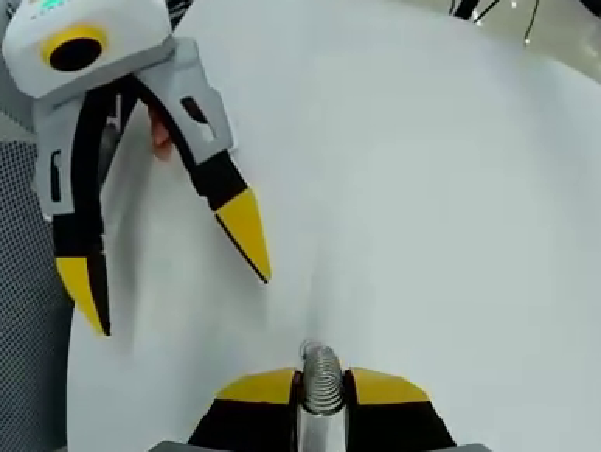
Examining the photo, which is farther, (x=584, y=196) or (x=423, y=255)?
(x=584, y=196)

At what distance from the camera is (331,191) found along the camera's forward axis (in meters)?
0.250

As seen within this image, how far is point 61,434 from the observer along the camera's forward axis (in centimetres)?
18.7

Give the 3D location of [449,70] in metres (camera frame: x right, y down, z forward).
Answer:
(0.165, -0.174, 0.312)

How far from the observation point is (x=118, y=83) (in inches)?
5.58

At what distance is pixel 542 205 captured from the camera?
26.3 cm

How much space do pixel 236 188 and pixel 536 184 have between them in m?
0.293

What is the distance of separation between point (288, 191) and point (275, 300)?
0.082m

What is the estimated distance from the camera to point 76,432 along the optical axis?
0.171 m

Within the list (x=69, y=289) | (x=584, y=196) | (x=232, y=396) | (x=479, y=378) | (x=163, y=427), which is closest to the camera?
(x=232, y=396)

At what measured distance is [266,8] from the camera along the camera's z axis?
1.075 feet

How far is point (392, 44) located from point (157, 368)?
0.382 metres

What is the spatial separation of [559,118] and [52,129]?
50.1cm

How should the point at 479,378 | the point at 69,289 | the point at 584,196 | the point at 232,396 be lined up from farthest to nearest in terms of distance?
1. the point at 584,196
2. the point at 479,378
3. the point at 69,289
4. the point at 232,396

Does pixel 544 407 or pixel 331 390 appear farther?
pixel 544 407

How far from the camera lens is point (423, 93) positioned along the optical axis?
0.966 ft

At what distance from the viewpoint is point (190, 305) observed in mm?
214

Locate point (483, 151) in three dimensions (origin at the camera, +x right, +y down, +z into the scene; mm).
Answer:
(176, -73, 277)

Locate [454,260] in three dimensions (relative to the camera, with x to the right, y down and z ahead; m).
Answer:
(0.120, 0.027, 0.237)

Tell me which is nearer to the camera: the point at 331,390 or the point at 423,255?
the point at 331,390

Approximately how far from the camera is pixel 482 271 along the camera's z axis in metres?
0.236

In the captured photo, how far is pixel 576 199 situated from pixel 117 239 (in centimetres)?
45.1
